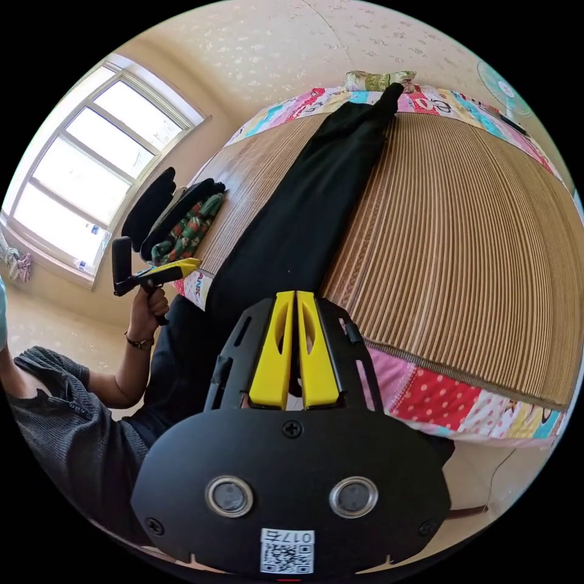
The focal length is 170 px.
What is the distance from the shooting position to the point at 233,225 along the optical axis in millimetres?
407

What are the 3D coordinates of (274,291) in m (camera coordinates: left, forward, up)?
(0.031, 0.274, 0.011)

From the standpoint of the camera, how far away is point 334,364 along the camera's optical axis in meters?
0.07

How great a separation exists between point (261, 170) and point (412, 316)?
1.867 feet

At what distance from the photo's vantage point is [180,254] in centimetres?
42.5

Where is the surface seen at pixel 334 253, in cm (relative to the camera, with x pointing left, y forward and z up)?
(-6.4, 25.7, 6.9)

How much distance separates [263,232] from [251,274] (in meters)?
0.09

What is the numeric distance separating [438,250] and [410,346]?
143 millimetres

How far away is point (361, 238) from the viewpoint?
0.812 ft

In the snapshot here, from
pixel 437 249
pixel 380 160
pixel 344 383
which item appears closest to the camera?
pixel 344 383

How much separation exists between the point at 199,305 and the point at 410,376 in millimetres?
456

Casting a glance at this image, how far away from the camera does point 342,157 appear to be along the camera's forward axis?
0.30 m

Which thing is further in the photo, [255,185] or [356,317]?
[255,185]

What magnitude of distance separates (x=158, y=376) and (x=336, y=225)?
0.54 m

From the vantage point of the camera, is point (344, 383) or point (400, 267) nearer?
point (344, 383)

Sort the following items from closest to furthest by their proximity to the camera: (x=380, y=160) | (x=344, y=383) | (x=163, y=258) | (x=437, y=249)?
(x=344, y=383), (x=437, y=249), (x=380, y=160), (x=163, y=258)

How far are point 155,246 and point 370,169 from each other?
57.8 cm

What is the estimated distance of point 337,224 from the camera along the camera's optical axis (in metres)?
0.26

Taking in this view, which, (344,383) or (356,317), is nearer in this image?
(344,383)

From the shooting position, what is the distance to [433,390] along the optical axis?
0.468 ft

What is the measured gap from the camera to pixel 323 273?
0.25 m

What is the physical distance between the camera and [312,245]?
0.874 ft

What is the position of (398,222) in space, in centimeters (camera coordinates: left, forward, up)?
(-16.7, 22.6, 12.0)
